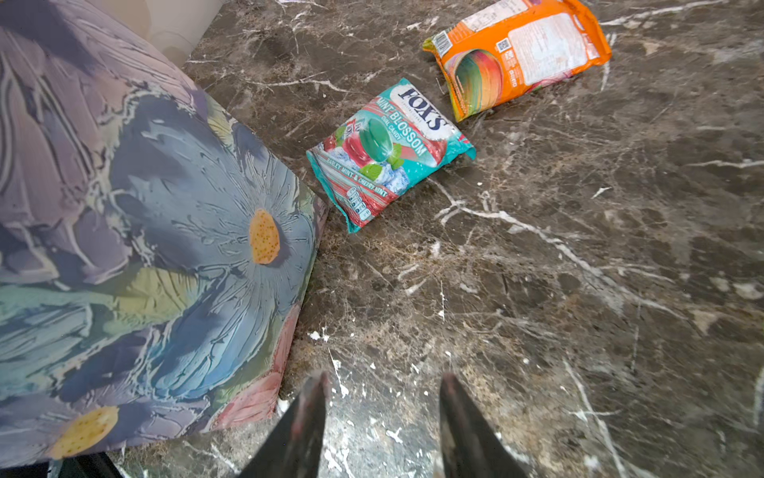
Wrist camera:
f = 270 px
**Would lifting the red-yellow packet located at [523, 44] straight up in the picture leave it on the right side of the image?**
yes

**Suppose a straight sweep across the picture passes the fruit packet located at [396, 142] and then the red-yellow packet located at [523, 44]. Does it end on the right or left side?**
right

